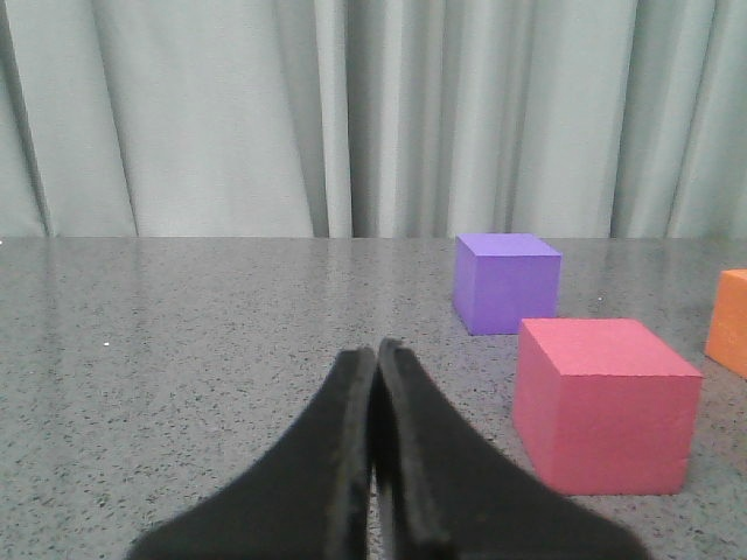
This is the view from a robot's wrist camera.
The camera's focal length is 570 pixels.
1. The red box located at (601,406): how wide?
About 3.3 inches
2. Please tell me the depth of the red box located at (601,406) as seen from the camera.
About 9.5 inches
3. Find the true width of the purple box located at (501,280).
About 3.1 inches
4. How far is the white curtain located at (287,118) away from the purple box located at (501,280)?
About 13.3 inches
